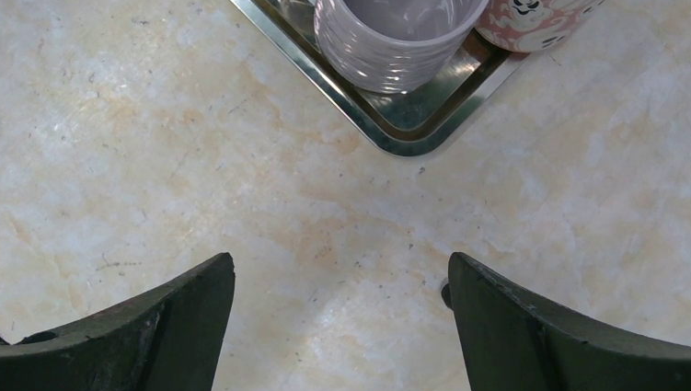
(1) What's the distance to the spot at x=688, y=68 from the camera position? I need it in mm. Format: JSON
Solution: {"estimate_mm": 299}
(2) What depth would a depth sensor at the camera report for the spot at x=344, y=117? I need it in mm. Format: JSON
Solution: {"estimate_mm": 290}
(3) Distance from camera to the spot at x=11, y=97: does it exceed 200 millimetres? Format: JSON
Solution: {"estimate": true}
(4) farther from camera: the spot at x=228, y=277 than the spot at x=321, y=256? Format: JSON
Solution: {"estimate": false}
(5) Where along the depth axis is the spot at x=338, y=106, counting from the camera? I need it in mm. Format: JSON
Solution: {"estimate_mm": 287}
